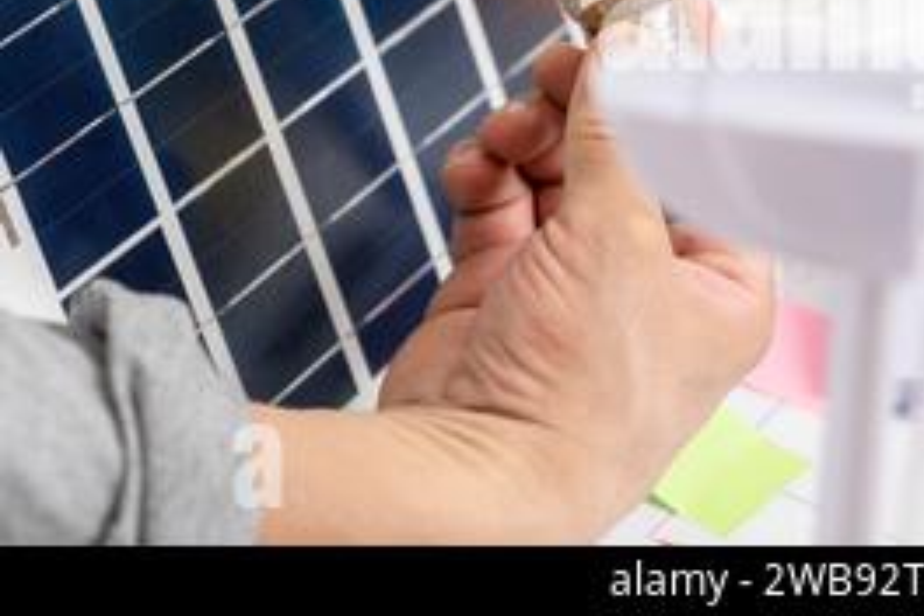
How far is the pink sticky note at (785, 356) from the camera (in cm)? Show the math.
Edges: (815, 308), (779, 399)
True size: about 2.9 cm
Size in pixels = sqrt((815 - 779)^2 + (399 - 308)^2) = 98 px
Focal length: about 3850 px
Depth = focal length * true size / size in pixels = 3850 * 2.9 / 98 = 113.9 cm
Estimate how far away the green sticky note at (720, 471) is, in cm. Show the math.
Edges: (766, 431), (696, 526)
True size: about 3.4 cm
Size in pixels = sqrt((766 - 696)^2 + (526 - 431)^2) = 118 px
Depth = focal length * true size / size in pixels = 3850 * 3.4 / 118 = 110.9 cm
